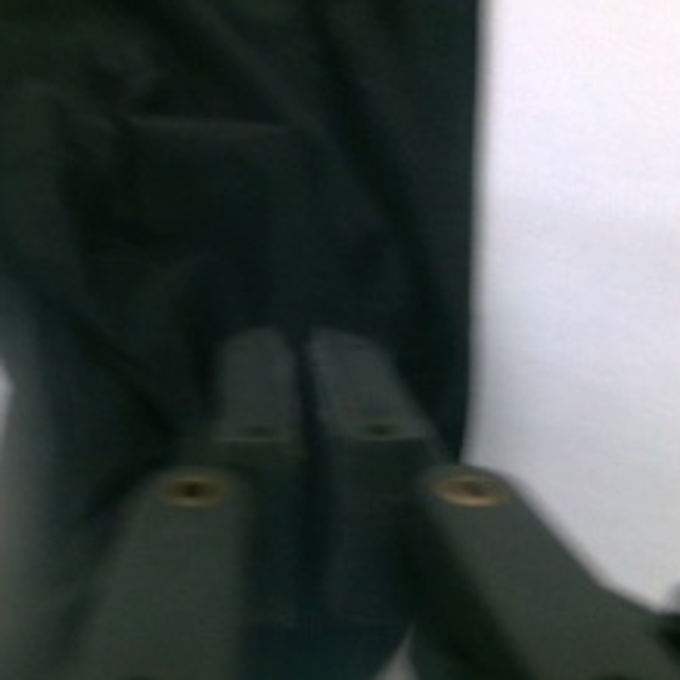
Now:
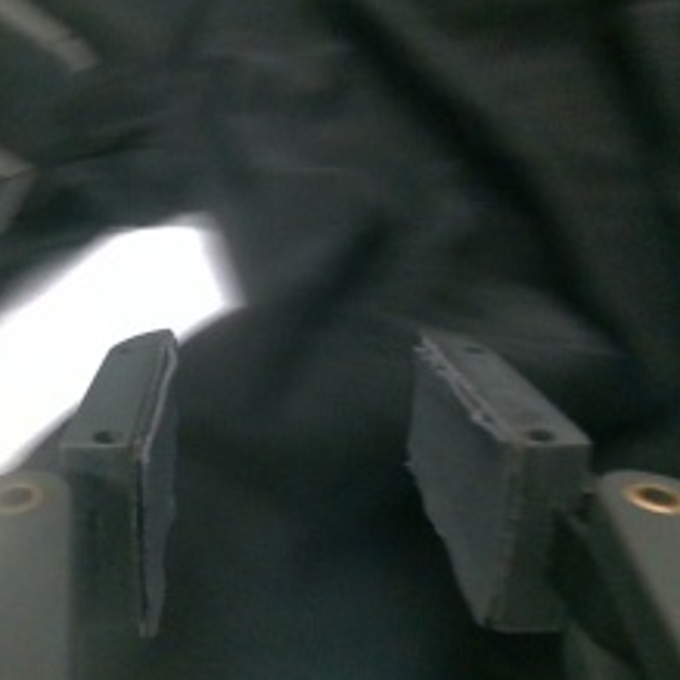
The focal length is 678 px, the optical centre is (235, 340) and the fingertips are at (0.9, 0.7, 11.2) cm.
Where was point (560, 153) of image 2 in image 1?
[264, 49]
